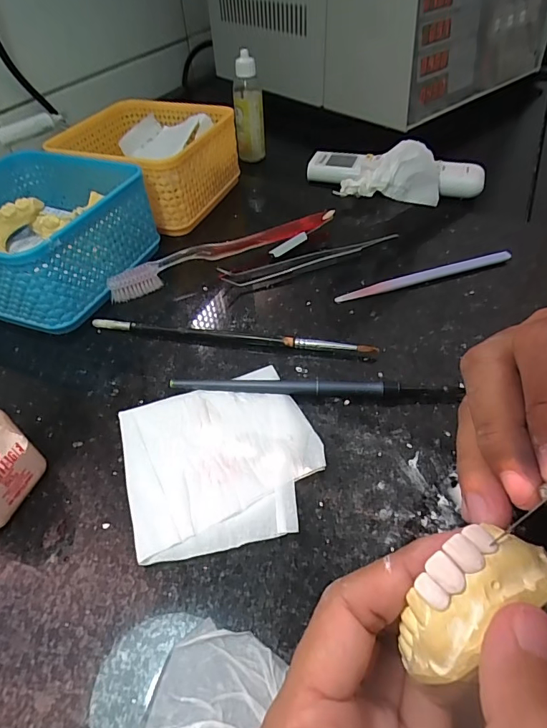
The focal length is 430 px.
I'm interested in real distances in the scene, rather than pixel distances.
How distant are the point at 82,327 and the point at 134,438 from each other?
110mm

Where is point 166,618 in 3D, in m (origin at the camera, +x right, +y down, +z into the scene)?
(-0.043, 0.102, 0.171)

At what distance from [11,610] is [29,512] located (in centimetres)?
4.3

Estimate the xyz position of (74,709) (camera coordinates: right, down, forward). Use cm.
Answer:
(-7.1, 12.4, 15.3)

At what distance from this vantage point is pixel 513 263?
1.040ft

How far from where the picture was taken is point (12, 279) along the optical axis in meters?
0.258

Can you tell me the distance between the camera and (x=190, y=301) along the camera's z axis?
0.307 meters

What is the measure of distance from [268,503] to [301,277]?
18.1cm

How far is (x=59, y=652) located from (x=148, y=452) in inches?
3.41

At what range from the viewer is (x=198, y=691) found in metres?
0.155

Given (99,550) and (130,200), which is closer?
(99,550)

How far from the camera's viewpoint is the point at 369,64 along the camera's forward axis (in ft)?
1.879

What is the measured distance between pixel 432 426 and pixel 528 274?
16.3 centimetres

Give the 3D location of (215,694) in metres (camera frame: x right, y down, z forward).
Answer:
(-0.021, 0.119, 0.154)

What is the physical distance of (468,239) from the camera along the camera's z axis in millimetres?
346

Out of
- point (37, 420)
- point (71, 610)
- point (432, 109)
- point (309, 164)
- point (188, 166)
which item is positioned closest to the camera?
point (71, 610)

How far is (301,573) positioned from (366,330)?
0.156 meters

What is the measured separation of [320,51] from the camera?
20.28 inches

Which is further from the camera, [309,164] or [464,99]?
[464,99]

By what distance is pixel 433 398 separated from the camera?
0.238 m

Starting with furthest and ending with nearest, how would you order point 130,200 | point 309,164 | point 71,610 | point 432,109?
point 432,109 > point 309,164 > point 130,200 > point 71,610

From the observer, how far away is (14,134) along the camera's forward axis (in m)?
0.418

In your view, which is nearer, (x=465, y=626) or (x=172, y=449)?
(x=465, y=626)
